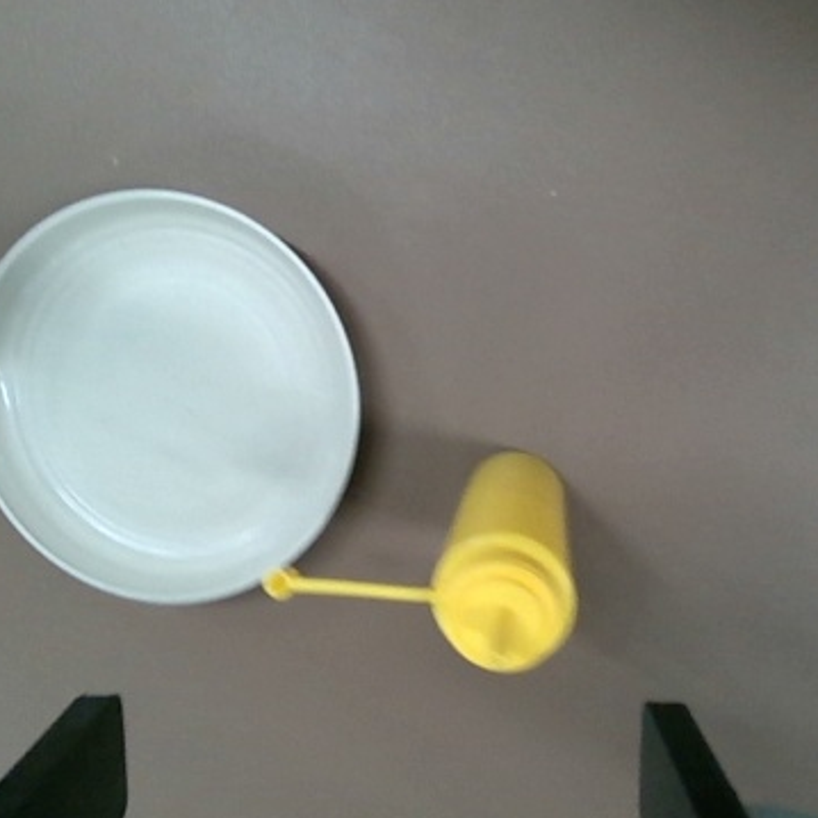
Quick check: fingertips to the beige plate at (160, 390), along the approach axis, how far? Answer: 28.1 cm
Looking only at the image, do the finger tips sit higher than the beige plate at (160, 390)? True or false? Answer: False
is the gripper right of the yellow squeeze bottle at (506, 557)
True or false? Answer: False
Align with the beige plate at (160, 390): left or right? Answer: Left
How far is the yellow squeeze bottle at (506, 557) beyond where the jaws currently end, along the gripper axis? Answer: 12.6 cm
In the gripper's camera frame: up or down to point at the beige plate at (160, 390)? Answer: Up
